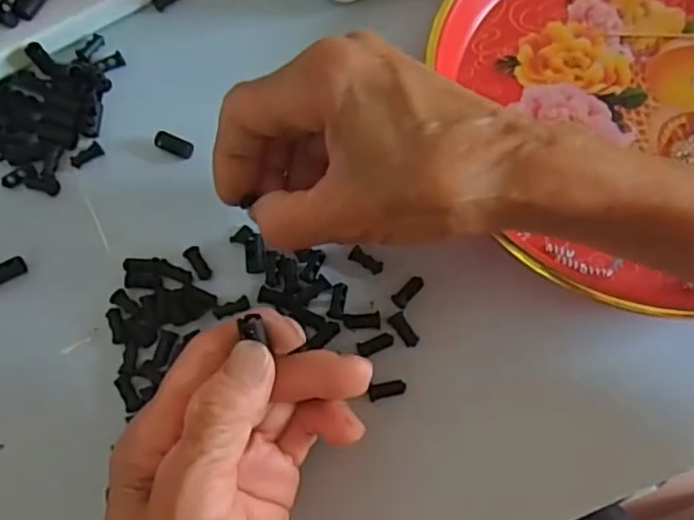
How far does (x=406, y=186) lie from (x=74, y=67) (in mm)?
220

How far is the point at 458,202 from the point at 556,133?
0.039 m

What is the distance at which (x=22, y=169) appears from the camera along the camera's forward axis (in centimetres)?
32.4

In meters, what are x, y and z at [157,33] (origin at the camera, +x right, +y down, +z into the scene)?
(-0.104, -0.124, 0.356)

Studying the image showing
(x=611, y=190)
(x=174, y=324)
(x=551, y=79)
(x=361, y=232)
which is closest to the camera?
(x=611, y=190)

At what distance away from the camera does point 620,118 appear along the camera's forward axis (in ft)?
1.040

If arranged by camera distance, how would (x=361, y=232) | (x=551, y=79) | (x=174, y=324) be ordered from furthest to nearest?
(x=551, y=79)
(x=174, y=324)
(x=361, y=232)

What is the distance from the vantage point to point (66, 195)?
32.3 centimetres

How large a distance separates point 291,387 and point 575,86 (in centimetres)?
21.4

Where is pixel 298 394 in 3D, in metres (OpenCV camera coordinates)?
(-0.017, 0.048, 0.229)

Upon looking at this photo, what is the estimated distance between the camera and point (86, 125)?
329 millimetres

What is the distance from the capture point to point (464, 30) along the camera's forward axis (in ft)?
1.108

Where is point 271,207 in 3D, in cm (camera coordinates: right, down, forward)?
(-2.8, -1.9, 23.8)

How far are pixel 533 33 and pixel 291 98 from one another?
173mm

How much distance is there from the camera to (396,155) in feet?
0.678

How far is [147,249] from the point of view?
1.009ft

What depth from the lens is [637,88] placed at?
12.66 inches

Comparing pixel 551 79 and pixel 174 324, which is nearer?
pixel 174 324

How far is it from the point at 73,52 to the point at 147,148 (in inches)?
2.83

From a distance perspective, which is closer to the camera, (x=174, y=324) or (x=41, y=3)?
(x=174, y=324)

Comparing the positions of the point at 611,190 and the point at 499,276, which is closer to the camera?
the point at 611,190

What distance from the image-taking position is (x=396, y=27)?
354 mm

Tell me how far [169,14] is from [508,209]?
0.807 ft
